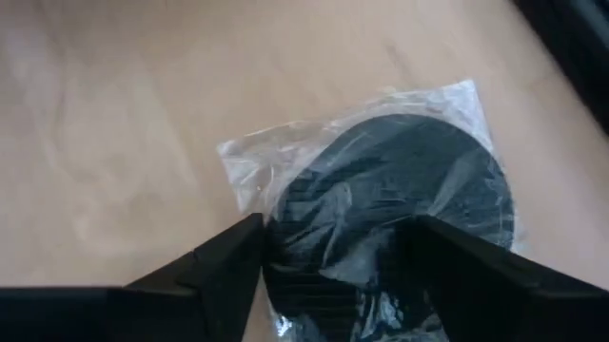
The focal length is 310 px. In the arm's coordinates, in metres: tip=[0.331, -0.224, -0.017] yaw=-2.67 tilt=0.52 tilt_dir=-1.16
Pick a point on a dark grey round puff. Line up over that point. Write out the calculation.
Dark grey round puff: at (404, 167)
Where the gripper would land: (336, 224)
Offset right in the picture ≈ 0.019 m
Offset up in the picture ≈ 0.018 m
Picture right, in the arm's axes = (cos(yaw), sin(yaw)) = (cos(-2.67), sin(-2.67)) = (-0.891, -0.454)
Picture up, in the arm's axes = (-sin(yaw), cos(yaw)) = (0.454, -0.891)
Move = offset right × picture right + offset up × picture up = 0.019 × (-0.891, -0.454) + 0.018 × (0.454, -0.891) = (-0.009, -0.025) m
Goal = tip + move = (0.331, -0.224) + (-0.009, -0.025) = (0.322, -0.249) m
Distance to move = √((-0.009)² + (-0.025)²) = 0.027 m
Lined up before the move (within 0.02 m)? 0.027 ≥ 0.02, so no
